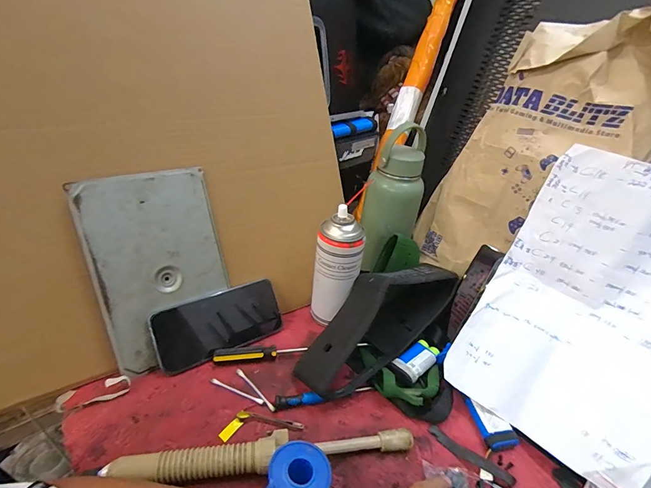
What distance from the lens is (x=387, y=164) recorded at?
517 millimetres

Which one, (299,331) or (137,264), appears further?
(299,331)

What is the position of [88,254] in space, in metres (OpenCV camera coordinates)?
(-0.264, 0.012, 0.388)

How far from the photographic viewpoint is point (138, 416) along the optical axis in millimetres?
377

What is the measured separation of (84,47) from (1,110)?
91 mm

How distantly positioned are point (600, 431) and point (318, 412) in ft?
0.985

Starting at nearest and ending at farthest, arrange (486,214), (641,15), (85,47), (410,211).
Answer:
(85,47) → (641,15) → (486,214) → (410,211)

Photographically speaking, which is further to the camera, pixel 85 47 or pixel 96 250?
pixel 96 250

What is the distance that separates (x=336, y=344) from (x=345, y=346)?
0.014 metres

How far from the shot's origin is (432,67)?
73.2 cm

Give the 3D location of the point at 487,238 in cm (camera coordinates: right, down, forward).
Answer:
(23.3, -0.8, 50.6)

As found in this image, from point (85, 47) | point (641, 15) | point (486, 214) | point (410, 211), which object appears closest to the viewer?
point (85, 47)

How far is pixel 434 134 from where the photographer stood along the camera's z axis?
0.656m

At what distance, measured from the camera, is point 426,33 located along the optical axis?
0.738m

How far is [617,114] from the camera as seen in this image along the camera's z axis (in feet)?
1.272

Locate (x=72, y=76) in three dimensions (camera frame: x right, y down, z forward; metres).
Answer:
(-0.232, -0.153, 0.321)

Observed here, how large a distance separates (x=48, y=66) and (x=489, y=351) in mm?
529

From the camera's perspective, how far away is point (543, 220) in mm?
430

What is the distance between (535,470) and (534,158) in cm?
36.0

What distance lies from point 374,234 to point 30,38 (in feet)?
1.480

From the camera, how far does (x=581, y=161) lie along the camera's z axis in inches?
15.77

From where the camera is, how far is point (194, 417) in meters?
0.392

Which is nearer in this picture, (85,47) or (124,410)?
(85,47)
